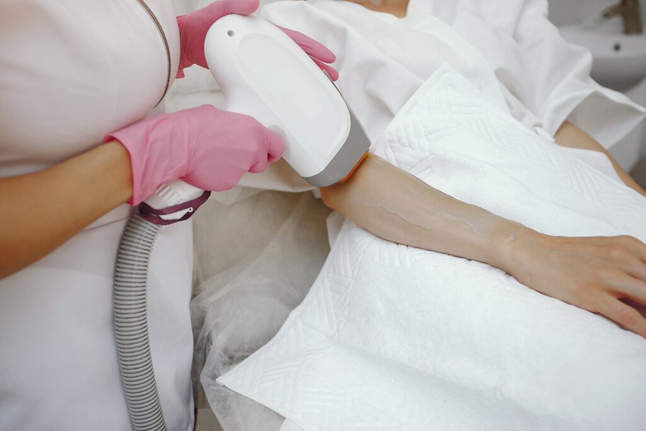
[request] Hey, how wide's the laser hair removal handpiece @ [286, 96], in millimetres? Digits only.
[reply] 81
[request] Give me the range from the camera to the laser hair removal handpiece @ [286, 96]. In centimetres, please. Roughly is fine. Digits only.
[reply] 73
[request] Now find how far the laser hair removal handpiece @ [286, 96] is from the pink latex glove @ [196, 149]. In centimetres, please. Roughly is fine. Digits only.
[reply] 11
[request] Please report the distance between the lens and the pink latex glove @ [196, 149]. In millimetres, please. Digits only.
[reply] 697
